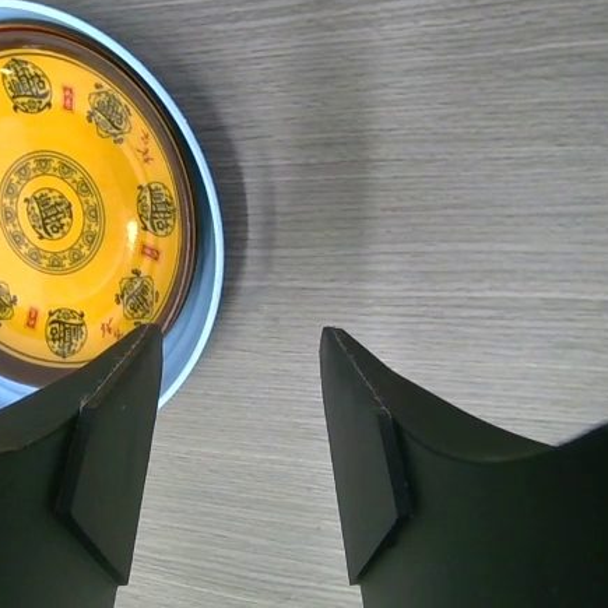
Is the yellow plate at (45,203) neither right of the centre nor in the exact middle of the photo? yes
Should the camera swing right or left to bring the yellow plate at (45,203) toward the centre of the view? left
